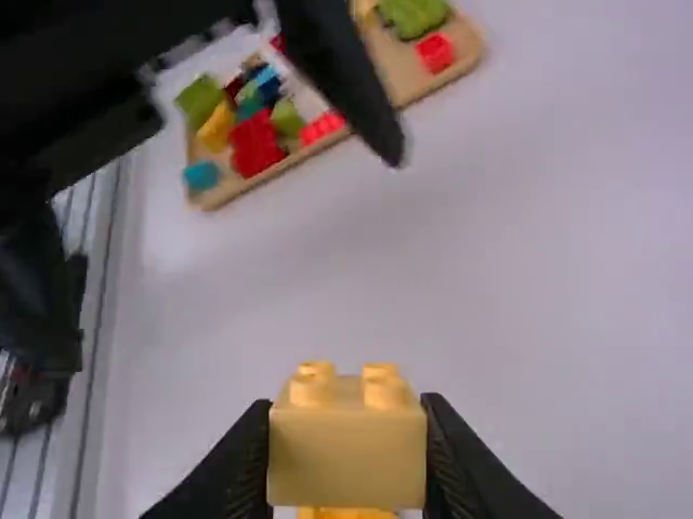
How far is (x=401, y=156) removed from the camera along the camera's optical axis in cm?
11.4

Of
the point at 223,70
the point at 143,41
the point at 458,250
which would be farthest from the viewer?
the point at 223,70

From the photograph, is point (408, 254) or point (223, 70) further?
point (223, 70)

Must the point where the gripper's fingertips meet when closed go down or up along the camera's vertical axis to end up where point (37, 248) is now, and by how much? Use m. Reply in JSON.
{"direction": "up", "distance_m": 0.040}

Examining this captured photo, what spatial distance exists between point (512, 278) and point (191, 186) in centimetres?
37.8

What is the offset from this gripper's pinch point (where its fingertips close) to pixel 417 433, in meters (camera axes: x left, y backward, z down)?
(-0.013, 0.012, -0.002)

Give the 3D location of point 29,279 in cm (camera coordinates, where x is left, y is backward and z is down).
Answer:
(8.8, -11.6, 0.4)

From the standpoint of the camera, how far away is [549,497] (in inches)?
9.47

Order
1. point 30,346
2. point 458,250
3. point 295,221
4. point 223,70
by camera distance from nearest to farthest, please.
point 30,346 < point 458,250 < point 295,221 < point 223,70

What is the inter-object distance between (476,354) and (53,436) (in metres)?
0.374

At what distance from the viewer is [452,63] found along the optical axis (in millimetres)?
444

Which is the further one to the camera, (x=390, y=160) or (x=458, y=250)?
(x=458, y=250)

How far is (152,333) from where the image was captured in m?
0.437

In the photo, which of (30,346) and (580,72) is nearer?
(30,346)

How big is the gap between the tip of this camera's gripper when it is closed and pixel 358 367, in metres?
0.238

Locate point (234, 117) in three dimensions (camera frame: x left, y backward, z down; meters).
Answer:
(0.145, -0.542, -0.189)

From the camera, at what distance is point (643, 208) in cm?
30.0

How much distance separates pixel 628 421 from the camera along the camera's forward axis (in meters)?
0.243

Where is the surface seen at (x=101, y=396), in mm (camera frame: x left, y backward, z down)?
(243, -415, 130)

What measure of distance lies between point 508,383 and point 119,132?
0.852ft

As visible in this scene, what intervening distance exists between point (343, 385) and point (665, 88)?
1.286 feet

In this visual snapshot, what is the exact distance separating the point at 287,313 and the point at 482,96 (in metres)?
0.283

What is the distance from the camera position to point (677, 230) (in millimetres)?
284

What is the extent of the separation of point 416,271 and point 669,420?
0.614ft

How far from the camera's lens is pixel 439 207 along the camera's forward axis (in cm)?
37.2

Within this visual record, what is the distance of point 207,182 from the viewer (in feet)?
1.654

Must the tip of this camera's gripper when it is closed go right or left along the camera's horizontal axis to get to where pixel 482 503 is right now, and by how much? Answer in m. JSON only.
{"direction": "right", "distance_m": 0.017}
